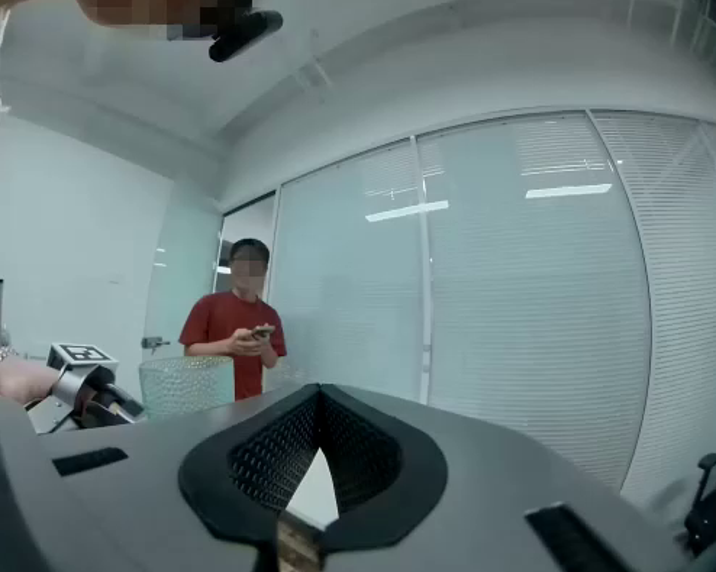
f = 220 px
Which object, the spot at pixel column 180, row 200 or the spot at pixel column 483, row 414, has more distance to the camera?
The spot at pixel column 180, row 200
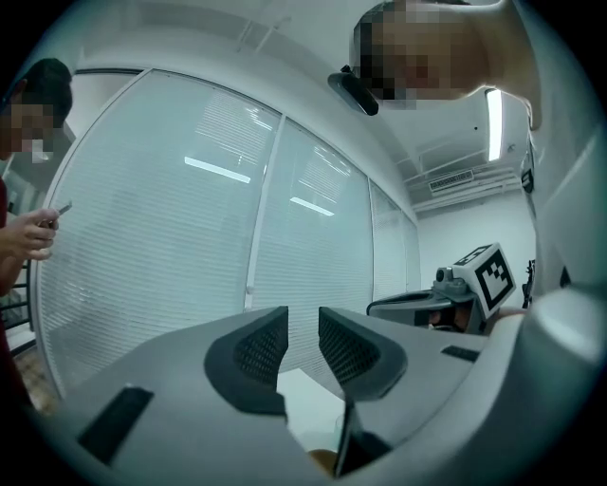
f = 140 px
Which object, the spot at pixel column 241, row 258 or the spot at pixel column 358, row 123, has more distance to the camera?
The spot at pixel column 358, row 123
